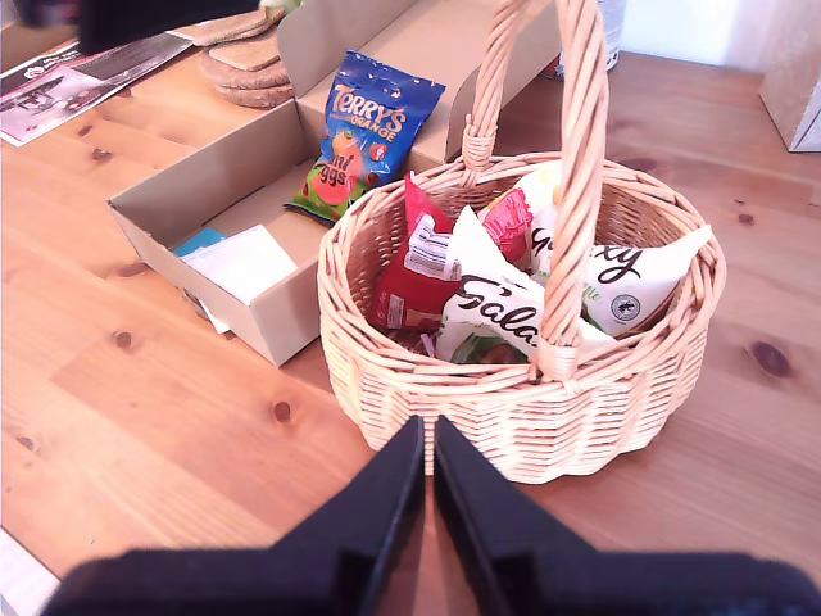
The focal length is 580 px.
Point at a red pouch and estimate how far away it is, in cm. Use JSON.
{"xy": [414, 288], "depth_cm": 35.6}
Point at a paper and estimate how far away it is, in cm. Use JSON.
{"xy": [244, 263], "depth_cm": 49.1}
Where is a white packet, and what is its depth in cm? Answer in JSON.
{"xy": [500, 302], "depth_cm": 30.1}
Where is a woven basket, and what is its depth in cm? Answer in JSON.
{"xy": [545, 420], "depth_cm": 27.6}
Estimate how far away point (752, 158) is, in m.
0.53
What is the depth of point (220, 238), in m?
0.52
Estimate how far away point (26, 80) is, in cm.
81.6
